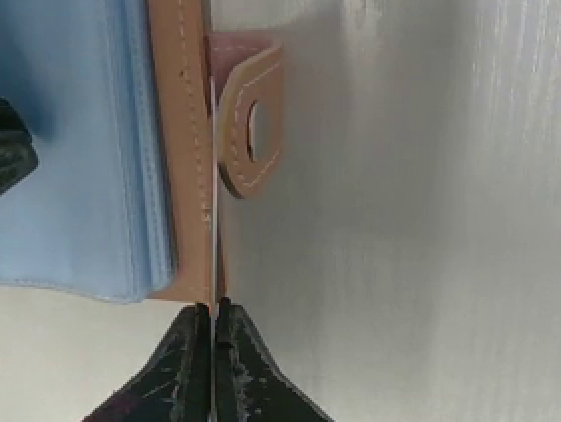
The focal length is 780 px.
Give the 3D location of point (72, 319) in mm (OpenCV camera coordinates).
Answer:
(-54, 28, 198)

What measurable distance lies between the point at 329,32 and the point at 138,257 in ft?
0.209

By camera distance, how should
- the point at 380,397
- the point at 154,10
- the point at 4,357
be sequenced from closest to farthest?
the point at 154,10, the point at 380,397, the point at 4,357

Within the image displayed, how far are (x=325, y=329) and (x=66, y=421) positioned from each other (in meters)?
0.085

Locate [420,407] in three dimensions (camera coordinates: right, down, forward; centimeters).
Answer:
(3.2, 4.5, 17.9)

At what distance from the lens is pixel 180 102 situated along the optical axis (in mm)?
159

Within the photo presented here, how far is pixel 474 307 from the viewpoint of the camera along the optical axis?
0.543ft

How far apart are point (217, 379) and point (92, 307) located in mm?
99

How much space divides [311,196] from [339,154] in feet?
0.037

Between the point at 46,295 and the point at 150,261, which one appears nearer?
the point at 150,261

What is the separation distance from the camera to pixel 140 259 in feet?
0.561

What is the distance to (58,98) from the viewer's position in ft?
0.525

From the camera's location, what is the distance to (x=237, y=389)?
0.099 metres

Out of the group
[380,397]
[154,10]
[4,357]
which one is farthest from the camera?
[4,357]

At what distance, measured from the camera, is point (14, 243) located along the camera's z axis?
17.9 cm

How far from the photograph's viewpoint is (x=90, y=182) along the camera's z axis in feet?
0.543

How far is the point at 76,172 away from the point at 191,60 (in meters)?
0.035

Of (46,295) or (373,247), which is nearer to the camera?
(373,247)

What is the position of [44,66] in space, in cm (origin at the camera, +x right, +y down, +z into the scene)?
(-4.9, -3.0, 15.8)

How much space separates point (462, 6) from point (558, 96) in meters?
0.024

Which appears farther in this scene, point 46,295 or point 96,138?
point 46,295

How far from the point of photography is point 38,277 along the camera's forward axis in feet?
0.594

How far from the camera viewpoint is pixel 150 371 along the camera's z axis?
0.105 metres
